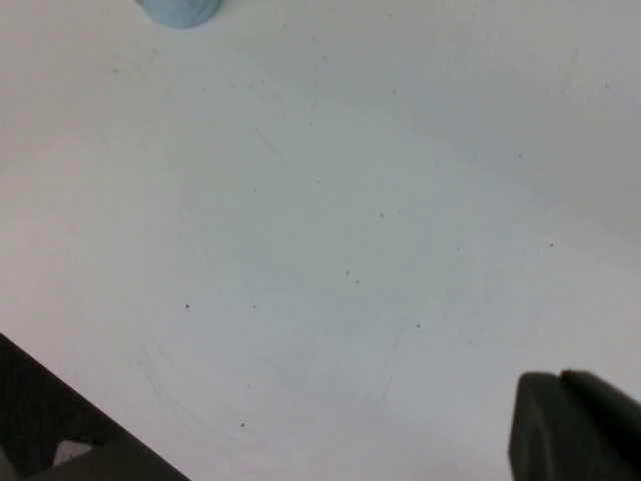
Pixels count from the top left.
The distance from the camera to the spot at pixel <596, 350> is 12.8 in.
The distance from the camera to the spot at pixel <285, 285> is 14.3 in.
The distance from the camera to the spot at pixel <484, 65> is 14.9 in.
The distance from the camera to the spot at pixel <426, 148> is 14.5 in.
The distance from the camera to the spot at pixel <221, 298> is 14.6 in.
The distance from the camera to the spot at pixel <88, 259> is 15.9 in.
